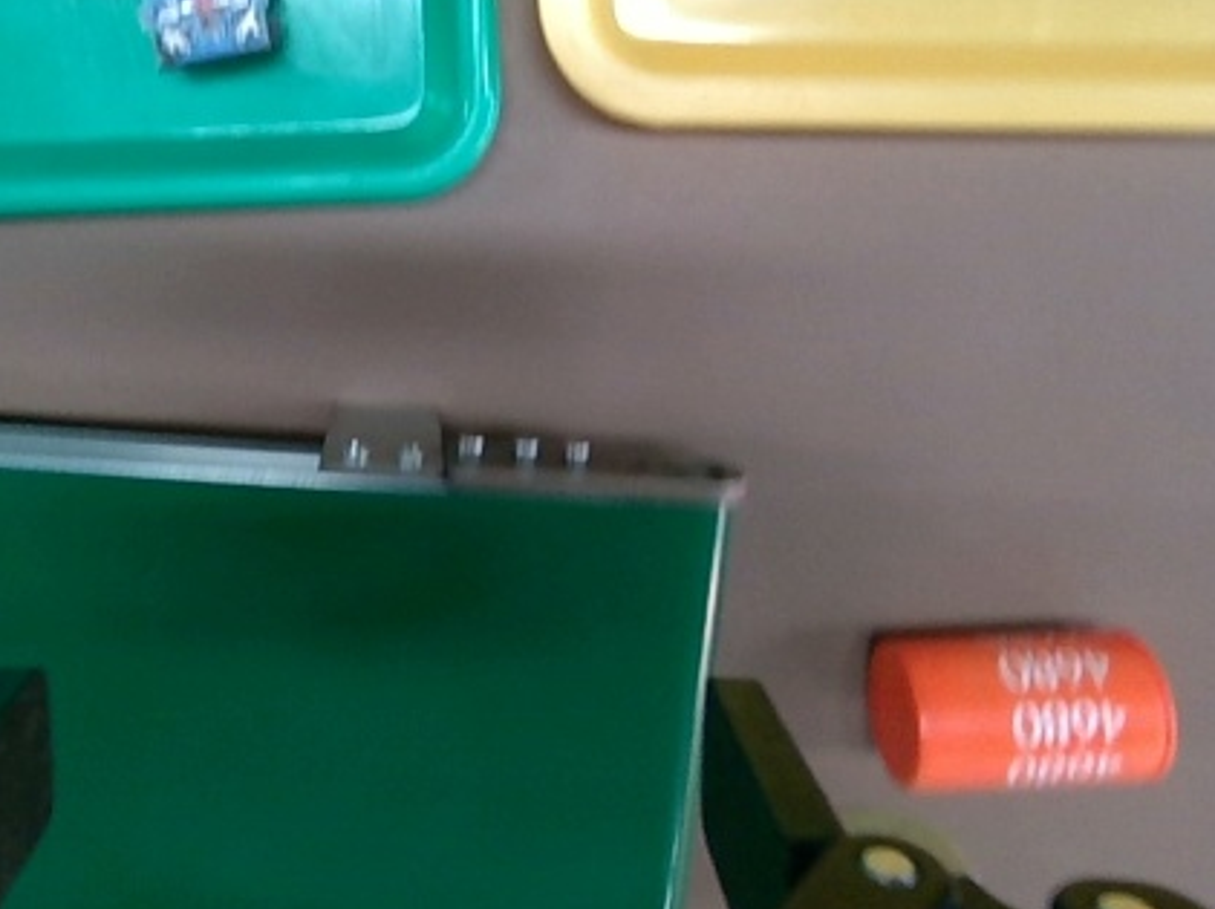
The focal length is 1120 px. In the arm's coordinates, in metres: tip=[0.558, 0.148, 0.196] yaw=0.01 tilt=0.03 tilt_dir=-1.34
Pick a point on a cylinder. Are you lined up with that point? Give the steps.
Cylinder: pixel (976, 711)
Spot straight below the gripper: (414, 427)
Offset right in the image ≈ 0.173 m
Offset up in the image ≈ -0.096 m
Image right, in the arm's axes = (cos(yaw), sin(yaw)) = (cos(0.01), sin(0.01)) = (1.000, 0.010)
Image up, in the arm's axes = (-sin(yaw), cos(yaw)) = (-0.010, 1.000)
Move = offset right × image right + offset up × image up = 0.173 × (1.000, 0.010) + (-0.096) × (-0.010, 1.000) = (0.174, -0.094) m
Goal = tip + move = (0.558, 0.148) + (0.174, -0.094) = (0.732, 0.054) m
Length of the move = √(0.174² + (-0.094)²) = 0.198 m
Lined up (within 0.02 m)? 0.198 ≥ 0.02, so no
